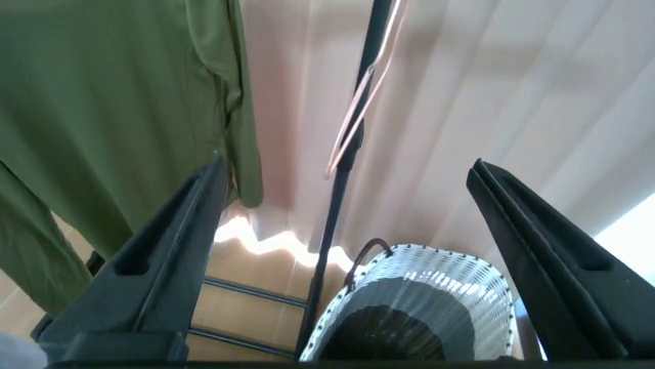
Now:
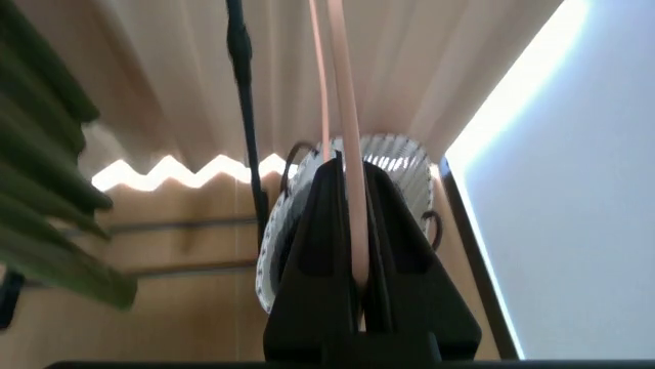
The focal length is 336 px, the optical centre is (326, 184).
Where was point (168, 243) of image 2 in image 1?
[216, 301]
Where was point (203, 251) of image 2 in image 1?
[243, 322]
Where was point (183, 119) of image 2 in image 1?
[270, 189]
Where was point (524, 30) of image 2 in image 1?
[635, 183]
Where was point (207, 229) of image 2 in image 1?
[254, 299]
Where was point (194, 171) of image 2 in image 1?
[259, 239]
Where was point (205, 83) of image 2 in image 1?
[301, 162]
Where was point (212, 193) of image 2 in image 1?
[269, 265]
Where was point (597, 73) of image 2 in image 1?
out of view
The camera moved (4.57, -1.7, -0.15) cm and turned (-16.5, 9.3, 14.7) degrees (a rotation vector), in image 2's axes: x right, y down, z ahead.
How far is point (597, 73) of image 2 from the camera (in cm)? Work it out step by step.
Same point in image 1: out of view, so can't triangulate
Depth by eye ≈ 68.3 cm
